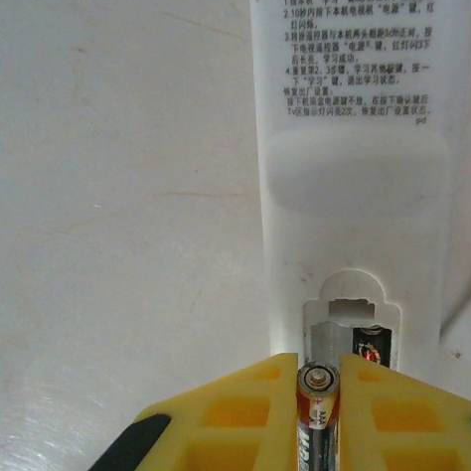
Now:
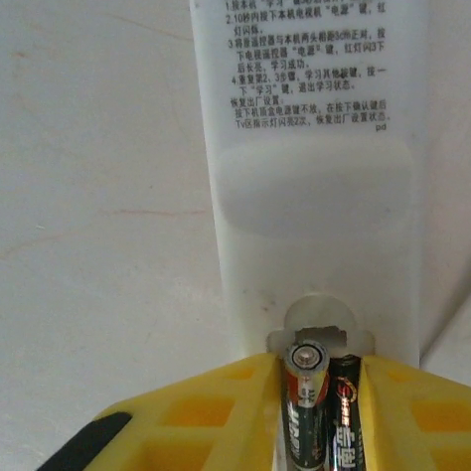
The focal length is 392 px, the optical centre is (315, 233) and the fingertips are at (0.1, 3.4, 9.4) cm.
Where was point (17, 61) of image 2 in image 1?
[76, 55]
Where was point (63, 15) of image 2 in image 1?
[118, 13]
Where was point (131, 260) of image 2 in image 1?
[178, 237]
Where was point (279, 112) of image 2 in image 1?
[328, 102]
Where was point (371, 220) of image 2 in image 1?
[406, 204]
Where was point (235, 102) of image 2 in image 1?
[287, 91]
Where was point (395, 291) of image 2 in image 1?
[423, 269]
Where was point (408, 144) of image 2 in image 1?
[446, 137]
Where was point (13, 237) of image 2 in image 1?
[74, 216]
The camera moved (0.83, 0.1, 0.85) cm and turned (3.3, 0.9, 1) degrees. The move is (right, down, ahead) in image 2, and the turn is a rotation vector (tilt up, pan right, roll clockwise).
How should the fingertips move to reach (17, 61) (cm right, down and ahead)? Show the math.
Same point in image 1: (76, 55)
Lens distortion: small
Corrected for the turn = (76, 55) rotated by (-3.3, -0.9, -1) degrees = (70, 84)
Disparity in x = 70 − 17 = 53 px
Pixels from centre = 70 − 315 = -245 px
Depth = (focal length × move right − pixels from centre × move ahead) / disparity = (392 × 0.83 − (-245) × 0.85) / 53 = (325.36 − (-208.25)) / 53 = 533.61 / 53 = 10.1 cm
Right of the camera = (x − centre x) × depth / focal length = (17 − 315) × 10.1 / 392 = -7.7 cm
Down from the camera = (y − centre y) × depth / focal length = (61 − 233) × 10.1 / 392 = -4.4 cm
Offset = (right, down, depth) − fingertips = (-7.7, -4.4, 10.1) − (0.1, 3.4, 9.4) = (-7.8, -7.8, 0.7) cm
Between the fingers? no
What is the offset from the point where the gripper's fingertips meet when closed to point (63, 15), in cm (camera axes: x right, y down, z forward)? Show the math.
Same point in image 1: (118, 13)
Lens distortion: small
Corrected for the turn = (118, 13) rotated by (-3.3, -0.9, -1) degrees = (113, 44)
Disparity in x = 113 − 63 = 50 px
Pixels from centre = 113 − 315 = -202 px
Depth = (focal length × move right − pixels from centre × move ahead) / disparity = (392 × 0.83 − (-202) × 0.85) / 50 = (325.36 − (-171.7)) / 50 = 497.06 / 50 = 9.9 cm
Right of the camera = (x − centre x) × depth / focal length = (63 − 315) × 9.9 / 392 = -6.4 cm
Down from the camera = (y − centre y) × depth / focal length = (15 − 233) × 9.9 / 392 = -5.5 cm
Offset = (right, down, depth) − fingertips = (-6.4, -5.5, 9.9) − (0.1, 3.4, 9.4) = (-6.5, -8.9, 0.5) cm
Between the fingers? no
